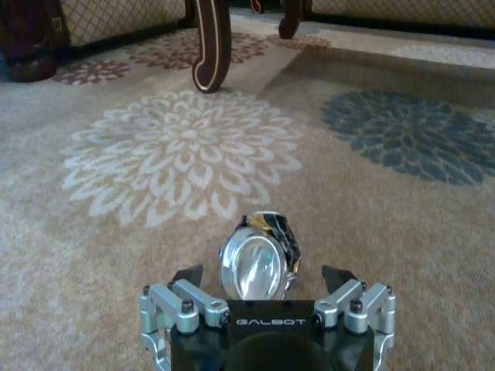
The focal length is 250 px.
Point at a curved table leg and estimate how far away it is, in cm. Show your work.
Pixel: (210, 67)
Edges: (199, 45), (230, 46)
Apparent size = sqrt((230 - 199)**2 + (46 - 45)**2) = 31 px
Real size ~ 7.9 cm
Depth = focal length * real size / apparent size = 250 * 7.9 / 31 = 63.7 cm
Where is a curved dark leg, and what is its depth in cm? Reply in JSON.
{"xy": [288, 27], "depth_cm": 119.7}
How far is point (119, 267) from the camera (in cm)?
28.6
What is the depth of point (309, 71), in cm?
82.6
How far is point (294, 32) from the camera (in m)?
1.206
